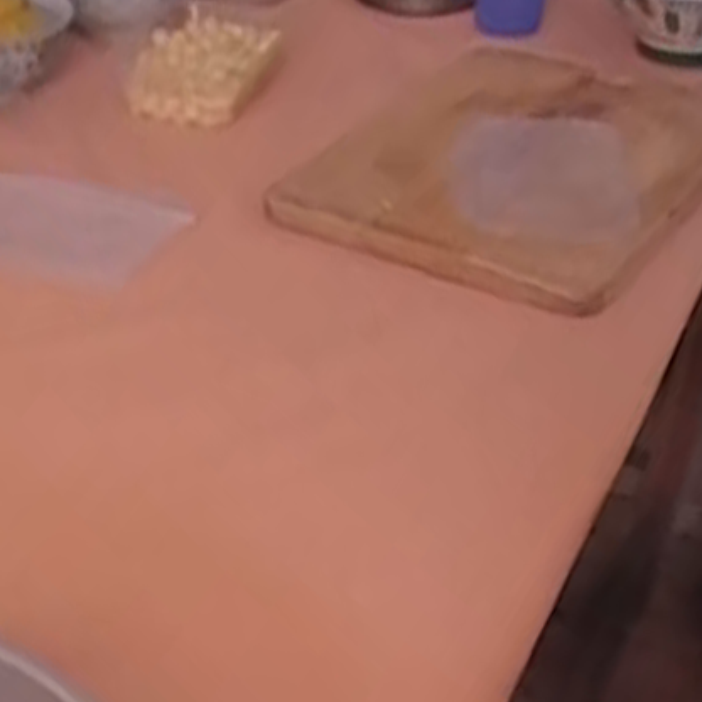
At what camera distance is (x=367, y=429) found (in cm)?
62.7

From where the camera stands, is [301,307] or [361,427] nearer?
[361,427]

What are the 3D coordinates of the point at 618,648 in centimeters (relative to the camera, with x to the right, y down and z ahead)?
(29.8, 33.2, 139.5)

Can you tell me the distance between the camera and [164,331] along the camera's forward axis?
2.282 ft

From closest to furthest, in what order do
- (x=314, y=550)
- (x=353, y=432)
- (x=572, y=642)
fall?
1. (x=314, y=550)
2. (x=353, y=432)
3. (x=572, y=642)

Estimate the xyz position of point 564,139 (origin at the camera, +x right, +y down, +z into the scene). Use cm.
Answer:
(13.9, -13.7, 84.7)

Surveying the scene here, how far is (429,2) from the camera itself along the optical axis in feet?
3.737

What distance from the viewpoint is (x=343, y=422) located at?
63.5 centimetres

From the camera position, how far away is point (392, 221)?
786 millimetres

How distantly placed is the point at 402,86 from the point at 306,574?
0.493 m

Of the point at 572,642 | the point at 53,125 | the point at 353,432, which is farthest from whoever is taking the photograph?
the point at 572,642

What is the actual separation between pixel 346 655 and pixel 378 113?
1.595 feet

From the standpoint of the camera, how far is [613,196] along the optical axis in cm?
79.8

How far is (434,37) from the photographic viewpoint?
1078mm

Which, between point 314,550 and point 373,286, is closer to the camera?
point 314,550

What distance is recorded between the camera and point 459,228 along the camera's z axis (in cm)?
78.3

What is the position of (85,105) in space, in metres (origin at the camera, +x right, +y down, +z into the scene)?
(-0.193, -0.177, 0.925)

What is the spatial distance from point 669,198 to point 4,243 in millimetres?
422

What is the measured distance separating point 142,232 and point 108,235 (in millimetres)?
22

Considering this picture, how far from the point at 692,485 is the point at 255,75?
2.999 ft

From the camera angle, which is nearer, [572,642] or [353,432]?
[353,432]

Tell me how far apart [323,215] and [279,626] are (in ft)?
1.074

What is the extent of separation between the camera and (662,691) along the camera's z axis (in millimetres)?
1400
